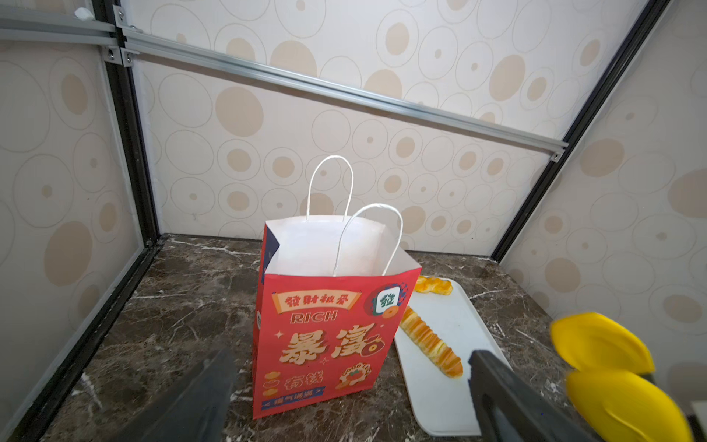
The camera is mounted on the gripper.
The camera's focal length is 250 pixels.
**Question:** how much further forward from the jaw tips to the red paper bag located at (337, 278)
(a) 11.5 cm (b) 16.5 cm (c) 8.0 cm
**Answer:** b

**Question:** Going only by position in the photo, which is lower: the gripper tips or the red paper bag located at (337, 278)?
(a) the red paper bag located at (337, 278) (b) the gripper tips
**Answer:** b

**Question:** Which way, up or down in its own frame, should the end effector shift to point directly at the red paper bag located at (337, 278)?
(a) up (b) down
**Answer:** b

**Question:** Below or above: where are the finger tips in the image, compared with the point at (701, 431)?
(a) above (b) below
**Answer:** a

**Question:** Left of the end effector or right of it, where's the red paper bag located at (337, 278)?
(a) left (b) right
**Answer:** a

